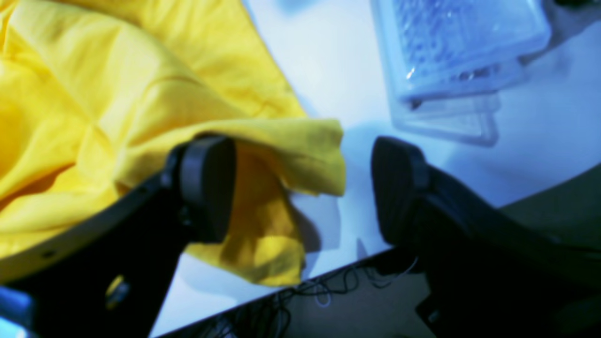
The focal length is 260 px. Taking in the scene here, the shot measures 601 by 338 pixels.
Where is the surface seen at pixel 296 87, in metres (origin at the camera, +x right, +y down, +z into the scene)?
(-0.003, -0.063, 0.199)

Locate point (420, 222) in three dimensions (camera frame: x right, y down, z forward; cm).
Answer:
(3.5, 1.6, 7.6)

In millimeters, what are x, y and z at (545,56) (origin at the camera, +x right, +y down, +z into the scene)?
(186, -86, 193)

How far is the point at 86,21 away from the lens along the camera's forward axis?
0.164 metres

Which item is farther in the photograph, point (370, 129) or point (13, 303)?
point (370, 129)

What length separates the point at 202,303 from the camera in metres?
0.178

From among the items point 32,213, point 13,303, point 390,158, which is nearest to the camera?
point 13,303

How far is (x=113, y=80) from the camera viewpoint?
0.512 feet

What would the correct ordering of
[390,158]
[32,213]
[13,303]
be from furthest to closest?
[32,213] > [390,158] > [13,303]

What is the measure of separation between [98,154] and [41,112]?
68 millimetres

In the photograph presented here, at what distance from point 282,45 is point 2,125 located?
0.716 ft

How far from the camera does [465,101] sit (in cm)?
19.1

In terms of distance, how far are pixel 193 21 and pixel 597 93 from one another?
12.40 inches

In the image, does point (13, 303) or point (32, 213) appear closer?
point (13, 303)

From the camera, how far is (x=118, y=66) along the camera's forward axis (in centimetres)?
15.6

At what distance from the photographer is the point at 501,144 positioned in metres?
0.185

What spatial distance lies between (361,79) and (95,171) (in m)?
0.202

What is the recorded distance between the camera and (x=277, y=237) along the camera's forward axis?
16.8cm

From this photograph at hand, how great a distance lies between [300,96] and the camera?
0.198 metres

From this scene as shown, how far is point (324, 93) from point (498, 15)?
4.54 inches

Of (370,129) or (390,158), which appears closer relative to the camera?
(390,158)

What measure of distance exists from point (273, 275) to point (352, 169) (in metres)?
0.090

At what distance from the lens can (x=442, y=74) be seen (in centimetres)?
16.8
